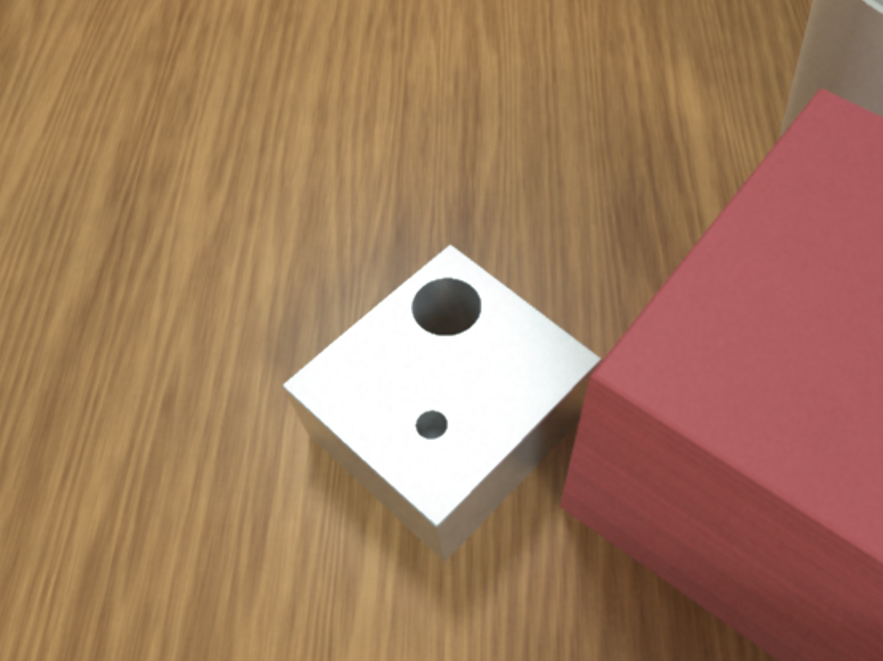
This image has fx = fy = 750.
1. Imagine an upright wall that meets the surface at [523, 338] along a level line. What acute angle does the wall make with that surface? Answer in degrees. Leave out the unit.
90
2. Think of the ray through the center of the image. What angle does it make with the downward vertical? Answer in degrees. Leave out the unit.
32
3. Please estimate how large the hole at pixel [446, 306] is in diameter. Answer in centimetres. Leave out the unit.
2.4
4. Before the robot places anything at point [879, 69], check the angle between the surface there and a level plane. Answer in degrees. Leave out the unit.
82
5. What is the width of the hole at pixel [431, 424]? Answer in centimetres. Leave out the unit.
1.0
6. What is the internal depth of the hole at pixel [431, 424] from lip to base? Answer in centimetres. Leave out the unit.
1.3
